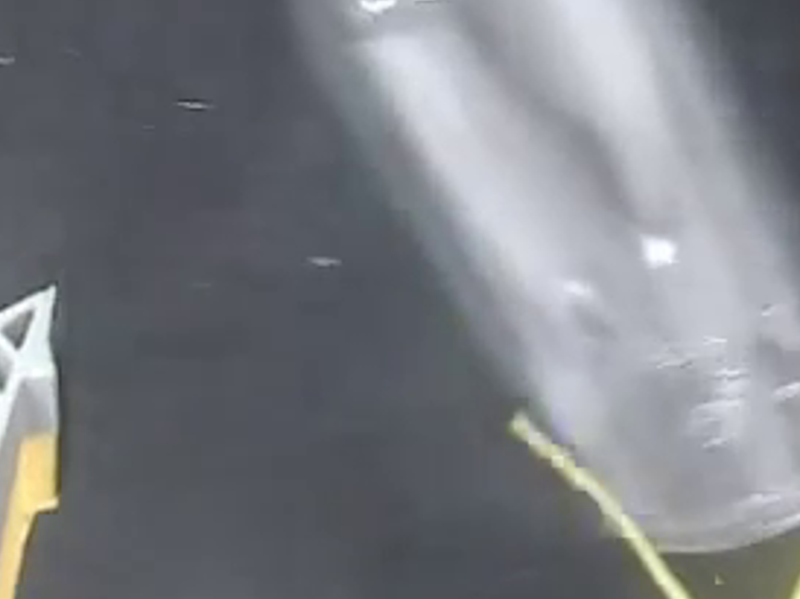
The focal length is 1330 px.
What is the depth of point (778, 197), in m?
0.187
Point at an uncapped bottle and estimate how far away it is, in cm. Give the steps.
Pixel: (556, 194)
Edges: (401, 211), (709, 25)
Apparent size = sqrt((709 - 401)^2 + (211 - 25)^2) = 360 px
Real size ≈ 4.8 cm
Distance = focal length * real size / apparent size = 1330 * 4.8 / 360 = 17.7 cm
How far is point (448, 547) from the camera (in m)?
0.208
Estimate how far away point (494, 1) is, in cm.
17.8
